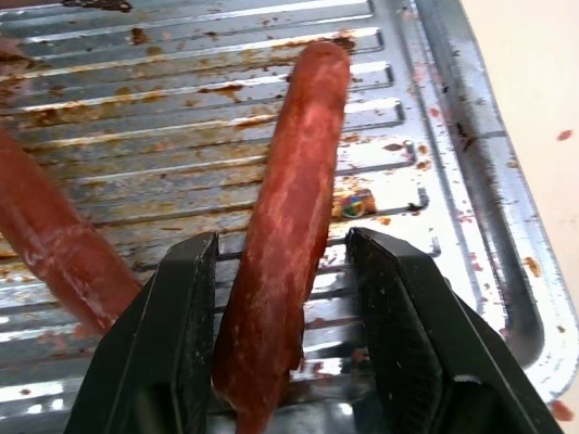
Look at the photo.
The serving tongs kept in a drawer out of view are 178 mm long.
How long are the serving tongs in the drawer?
178 mm long
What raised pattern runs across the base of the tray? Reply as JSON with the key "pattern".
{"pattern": "parallel ridges"}
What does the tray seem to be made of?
It seems to be made of thin, shiny metal, like foil.
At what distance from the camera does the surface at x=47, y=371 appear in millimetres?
About 91 millimeters
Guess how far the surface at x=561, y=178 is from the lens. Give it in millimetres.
About 117 millimeters
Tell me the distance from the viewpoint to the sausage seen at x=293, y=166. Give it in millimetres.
About 93 millimeters
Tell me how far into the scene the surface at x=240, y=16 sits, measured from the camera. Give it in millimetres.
About 127 millimeters
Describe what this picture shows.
Two black gripper fingers reach around a reddish-brown sausage on a stained silver tray, with another sausage lying to the left.
